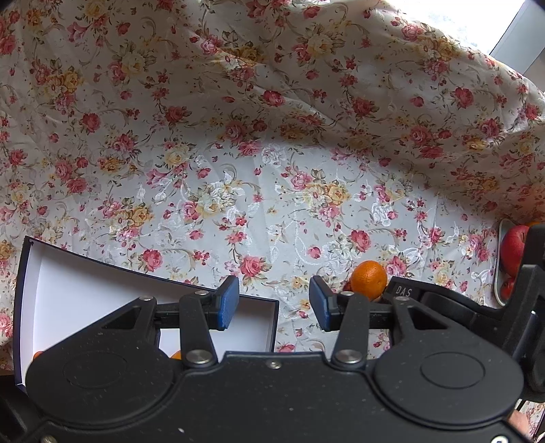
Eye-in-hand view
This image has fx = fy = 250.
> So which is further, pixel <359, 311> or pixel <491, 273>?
pixel <491, 273>
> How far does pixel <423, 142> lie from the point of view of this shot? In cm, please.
25.7
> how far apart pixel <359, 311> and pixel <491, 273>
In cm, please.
33.2
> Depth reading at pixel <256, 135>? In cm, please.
30.2
